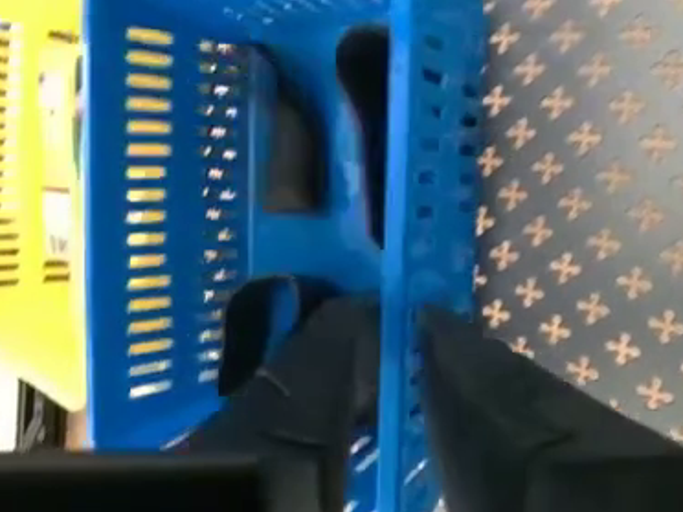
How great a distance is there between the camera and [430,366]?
3.65 inches

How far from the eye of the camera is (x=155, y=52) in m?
0.19

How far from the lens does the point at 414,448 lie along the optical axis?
0.12m

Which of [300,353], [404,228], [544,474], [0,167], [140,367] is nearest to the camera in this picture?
[544,474]

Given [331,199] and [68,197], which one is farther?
[68,197]

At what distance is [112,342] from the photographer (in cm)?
18.5

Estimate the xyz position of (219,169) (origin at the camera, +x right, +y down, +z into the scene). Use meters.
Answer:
(-0.043, -0.031, 0.210)

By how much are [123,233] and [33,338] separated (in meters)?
0.09

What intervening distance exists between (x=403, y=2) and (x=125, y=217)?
0.12m

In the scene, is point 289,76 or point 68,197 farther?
point 68,197

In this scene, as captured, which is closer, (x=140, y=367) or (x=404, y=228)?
(x=404, y=228)

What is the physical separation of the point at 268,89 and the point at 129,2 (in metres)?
0.05

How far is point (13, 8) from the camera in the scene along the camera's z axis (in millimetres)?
241

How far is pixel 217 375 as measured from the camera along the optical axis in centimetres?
20.6

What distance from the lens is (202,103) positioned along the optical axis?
7.97 inches

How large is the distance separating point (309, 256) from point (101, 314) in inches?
2.71

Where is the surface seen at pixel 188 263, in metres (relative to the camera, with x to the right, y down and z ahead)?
(-0.052, 0.002, 0.203)

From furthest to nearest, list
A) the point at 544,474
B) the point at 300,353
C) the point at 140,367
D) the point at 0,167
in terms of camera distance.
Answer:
the point at 0,167 → the point at 140,367 → the point at 300,353 → the point at 544,474

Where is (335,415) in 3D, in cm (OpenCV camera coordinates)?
(-0.1, 1.8, 6.9)

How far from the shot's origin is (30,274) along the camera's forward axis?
0.27 metres

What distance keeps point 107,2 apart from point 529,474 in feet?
0.56

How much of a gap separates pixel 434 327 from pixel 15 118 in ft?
0.76

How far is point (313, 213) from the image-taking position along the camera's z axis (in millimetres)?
204
